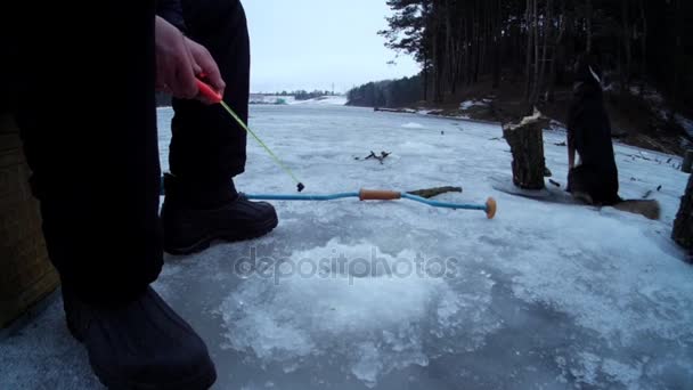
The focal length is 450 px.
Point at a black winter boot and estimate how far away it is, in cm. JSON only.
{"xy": [210, 217], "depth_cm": 108.7}
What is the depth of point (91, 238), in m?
0.623
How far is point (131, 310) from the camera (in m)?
0.689
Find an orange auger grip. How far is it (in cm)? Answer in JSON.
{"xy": [378, 195], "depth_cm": 141.7}
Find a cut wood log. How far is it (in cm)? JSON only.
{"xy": [528, 151], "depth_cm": 173.8}
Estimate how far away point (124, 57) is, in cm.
59.3
